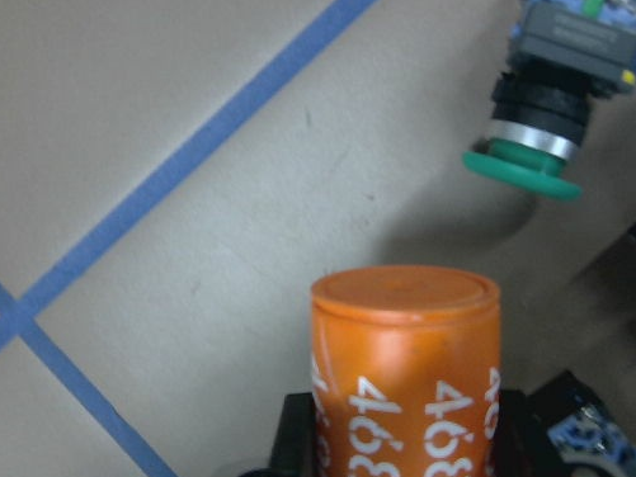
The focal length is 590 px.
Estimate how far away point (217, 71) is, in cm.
21.4
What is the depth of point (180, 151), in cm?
22.0
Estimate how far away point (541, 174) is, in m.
0.175
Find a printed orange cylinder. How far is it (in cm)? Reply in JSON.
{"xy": [405, 335], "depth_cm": 12.5}
